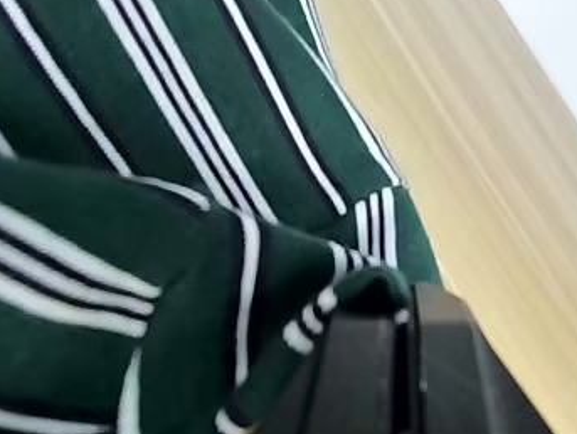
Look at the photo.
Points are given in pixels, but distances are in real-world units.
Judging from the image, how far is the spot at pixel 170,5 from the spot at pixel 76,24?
25 mm
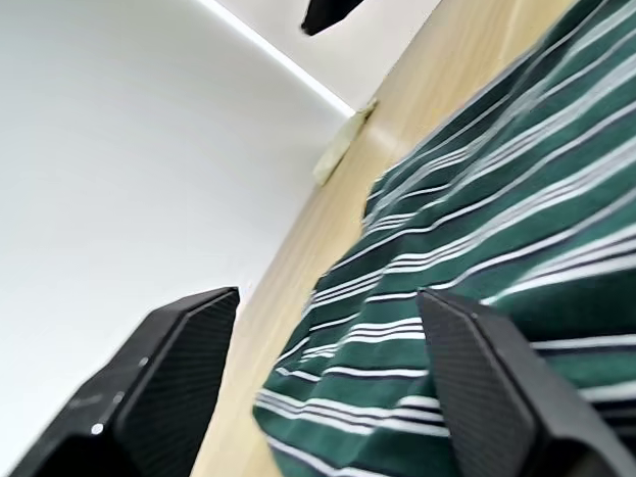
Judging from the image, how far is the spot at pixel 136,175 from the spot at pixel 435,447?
760 mm
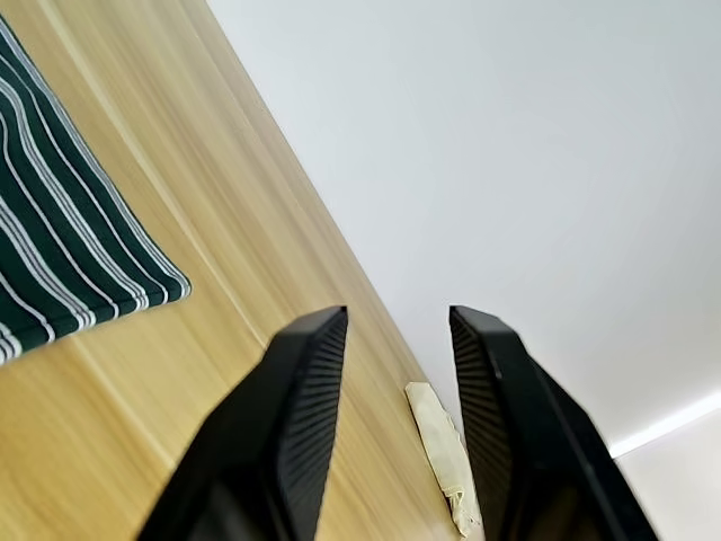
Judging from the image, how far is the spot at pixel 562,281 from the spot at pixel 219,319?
614 mm
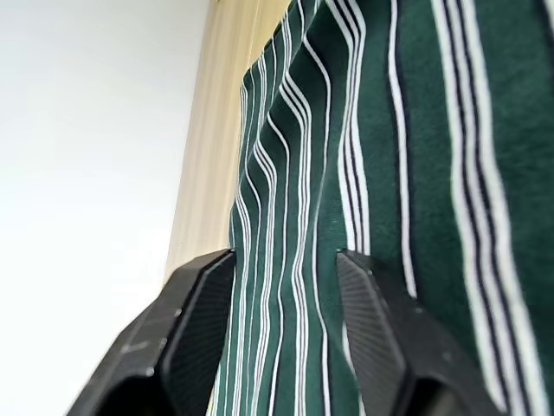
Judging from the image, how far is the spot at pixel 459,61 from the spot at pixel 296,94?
96 mm
